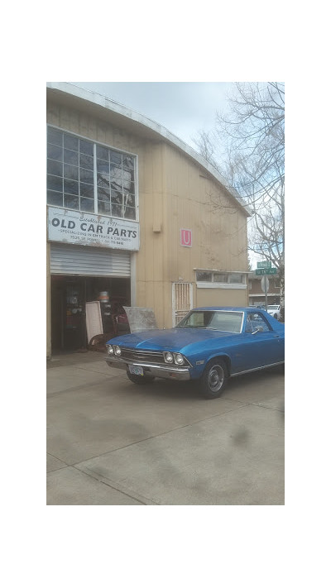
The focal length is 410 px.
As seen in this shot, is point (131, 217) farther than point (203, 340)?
Yes

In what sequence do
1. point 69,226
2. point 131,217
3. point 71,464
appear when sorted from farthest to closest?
point 131,217 → point 69,226 → point 71,464

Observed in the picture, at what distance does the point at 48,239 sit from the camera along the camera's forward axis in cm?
890

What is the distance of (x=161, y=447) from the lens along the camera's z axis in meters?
3.93

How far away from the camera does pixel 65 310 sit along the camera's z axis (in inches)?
477

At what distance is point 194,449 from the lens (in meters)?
3.88

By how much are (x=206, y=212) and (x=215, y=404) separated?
26.2 ft

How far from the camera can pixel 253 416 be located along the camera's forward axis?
4.90 metres

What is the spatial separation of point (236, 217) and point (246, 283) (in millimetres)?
4654

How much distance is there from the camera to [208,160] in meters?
10.2

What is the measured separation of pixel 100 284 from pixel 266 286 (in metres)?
5.36

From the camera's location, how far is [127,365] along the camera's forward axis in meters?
5.81

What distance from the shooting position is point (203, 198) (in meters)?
12.1

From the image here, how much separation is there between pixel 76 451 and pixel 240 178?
5.10 metres

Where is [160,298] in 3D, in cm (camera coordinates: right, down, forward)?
(-13, 14, 1133)

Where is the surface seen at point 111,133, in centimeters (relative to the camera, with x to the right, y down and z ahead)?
(-139, -412, 1055)

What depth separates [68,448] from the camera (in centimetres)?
399

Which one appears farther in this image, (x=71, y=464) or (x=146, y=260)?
(x=146, y=260)

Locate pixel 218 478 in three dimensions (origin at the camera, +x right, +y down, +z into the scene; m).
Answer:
(0.42, 1.46, 3.24)

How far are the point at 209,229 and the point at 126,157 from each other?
3279mm

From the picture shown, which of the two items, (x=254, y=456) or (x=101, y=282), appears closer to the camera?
(x=254, y=456)

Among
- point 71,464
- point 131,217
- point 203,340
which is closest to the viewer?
point 71,464

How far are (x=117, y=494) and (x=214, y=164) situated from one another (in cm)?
858
